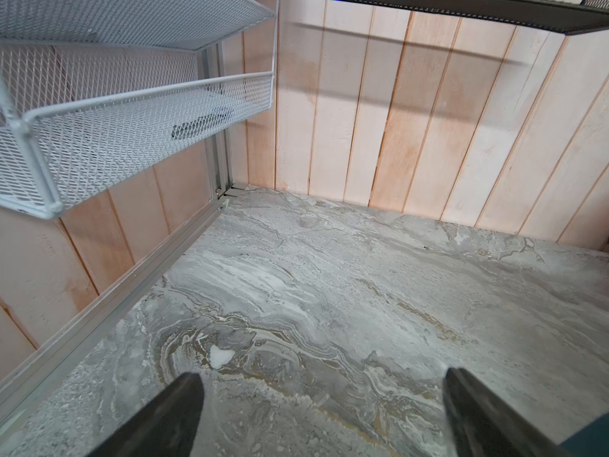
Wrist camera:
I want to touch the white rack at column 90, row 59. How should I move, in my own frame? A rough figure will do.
left: 22 cm; up: 12 cm; forward: 22 cm

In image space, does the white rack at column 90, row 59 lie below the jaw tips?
no

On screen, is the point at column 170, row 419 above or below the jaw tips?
below

